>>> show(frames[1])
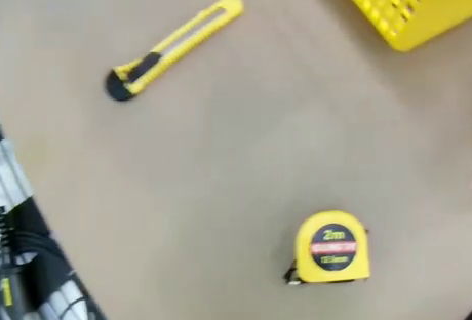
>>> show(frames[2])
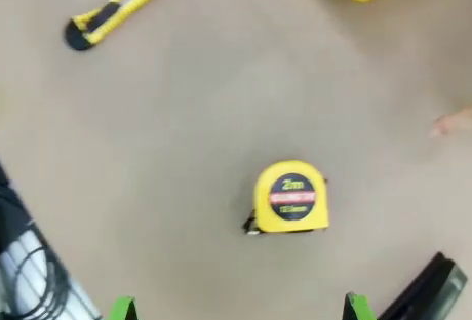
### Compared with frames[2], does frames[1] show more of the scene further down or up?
Up

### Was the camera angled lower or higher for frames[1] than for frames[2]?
Higher

